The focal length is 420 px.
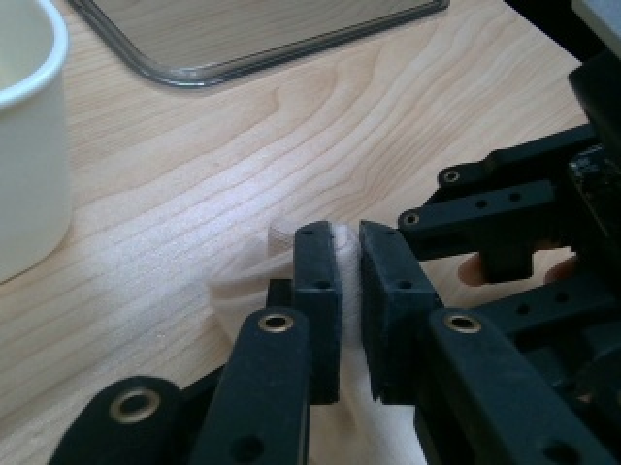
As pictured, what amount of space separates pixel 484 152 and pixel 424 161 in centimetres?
5.4

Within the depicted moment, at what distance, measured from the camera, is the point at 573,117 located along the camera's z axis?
0.340 meters

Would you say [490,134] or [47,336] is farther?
[490,134]

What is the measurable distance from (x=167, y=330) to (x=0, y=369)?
0.048 m

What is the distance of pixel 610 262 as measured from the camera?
0.115 m

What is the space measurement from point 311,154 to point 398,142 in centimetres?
6.0

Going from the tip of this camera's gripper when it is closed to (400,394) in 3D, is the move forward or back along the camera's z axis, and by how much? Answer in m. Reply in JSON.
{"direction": "back", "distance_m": 0.043}

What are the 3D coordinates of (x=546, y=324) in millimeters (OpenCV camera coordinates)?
(62, 24, 111)

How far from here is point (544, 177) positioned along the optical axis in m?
0.145

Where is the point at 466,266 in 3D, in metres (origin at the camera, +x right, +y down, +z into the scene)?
(0.063, 0.014, 0.171)

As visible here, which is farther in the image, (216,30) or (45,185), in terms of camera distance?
(216,30)

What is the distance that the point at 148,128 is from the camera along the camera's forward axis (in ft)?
0.613

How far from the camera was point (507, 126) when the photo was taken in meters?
0.296

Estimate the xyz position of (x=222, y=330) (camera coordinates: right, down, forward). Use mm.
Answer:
(-32, 35, 150)

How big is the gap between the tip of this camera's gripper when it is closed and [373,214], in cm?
9.8

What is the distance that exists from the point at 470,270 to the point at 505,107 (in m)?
0.194

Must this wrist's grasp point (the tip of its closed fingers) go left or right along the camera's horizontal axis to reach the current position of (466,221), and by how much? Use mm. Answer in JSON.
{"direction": "right", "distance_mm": 45}

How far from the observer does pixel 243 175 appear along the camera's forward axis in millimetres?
192

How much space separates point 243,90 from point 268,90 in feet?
0.048

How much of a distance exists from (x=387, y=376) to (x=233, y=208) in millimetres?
124

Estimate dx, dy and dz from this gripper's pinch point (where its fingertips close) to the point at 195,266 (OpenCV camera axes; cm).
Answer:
(-5.2, 0.5, 4.7)

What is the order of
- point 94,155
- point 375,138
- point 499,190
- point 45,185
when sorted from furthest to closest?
point 375,138, point 94,155, point 499,190, point 45,185

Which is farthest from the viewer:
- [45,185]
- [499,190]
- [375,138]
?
[375,138]

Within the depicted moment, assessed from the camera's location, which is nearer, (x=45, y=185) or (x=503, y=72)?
(x=45, y=185)

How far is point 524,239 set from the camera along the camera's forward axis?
0.144 metres

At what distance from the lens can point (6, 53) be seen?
0.123m

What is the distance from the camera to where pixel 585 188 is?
124mm
